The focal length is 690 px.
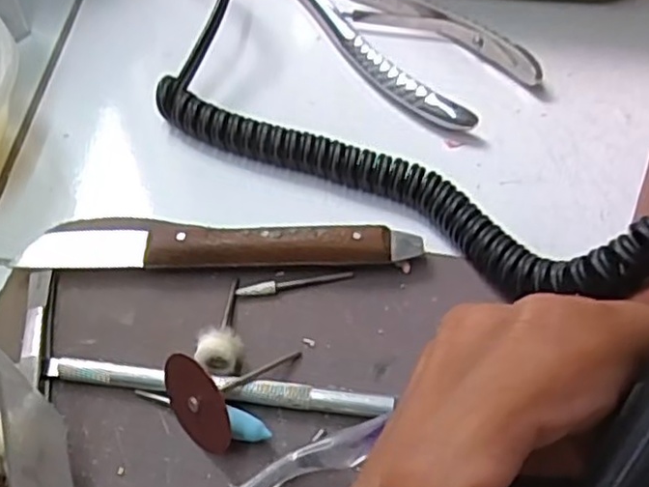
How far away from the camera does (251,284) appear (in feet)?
0.841

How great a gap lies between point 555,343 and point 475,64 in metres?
0.227

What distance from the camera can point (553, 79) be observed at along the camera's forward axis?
1.093 feet

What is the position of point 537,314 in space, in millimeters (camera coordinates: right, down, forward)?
(43, 16, 145)

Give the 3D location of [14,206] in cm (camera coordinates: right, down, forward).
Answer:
(-13.2, -1.5, 28.7)

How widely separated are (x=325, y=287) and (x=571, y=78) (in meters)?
0.158

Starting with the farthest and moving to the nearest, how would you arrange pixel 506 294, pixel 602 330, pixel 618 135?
pixel 618 135 → pixel 506 294 → pixel 602 330

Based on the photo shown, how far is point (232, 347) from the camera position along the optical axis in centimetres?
22.9

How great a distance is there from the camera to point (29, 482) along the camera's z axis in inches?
7.44

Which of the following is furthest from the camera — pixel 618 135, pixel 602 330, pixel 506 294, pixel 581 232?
pixel 618 135

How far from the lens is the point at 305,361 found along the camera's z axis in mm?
237

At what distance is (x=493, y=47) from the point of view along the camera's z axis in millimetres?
336

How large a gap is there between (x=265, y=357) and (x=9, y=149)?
0.520 feet

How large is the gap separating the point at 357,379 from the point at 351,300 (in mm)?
33

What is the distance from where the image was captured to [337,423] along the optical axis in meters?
0.223

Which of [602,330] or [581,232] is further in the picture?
[581,232]

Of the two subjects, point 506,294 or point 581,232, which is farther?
point 581,232

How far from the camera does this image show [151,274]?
257 millimetres

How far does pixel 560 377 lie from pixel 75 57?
28.8 centimetres

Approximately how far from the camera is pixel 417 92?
316 millimetres

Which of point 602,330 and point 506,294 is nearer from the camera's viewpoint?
point 602,330

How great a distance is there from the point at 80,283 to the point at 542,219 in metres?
0.182

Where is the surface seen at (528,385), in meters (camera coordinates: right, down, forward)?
(0.039, 0.028, 0.134)
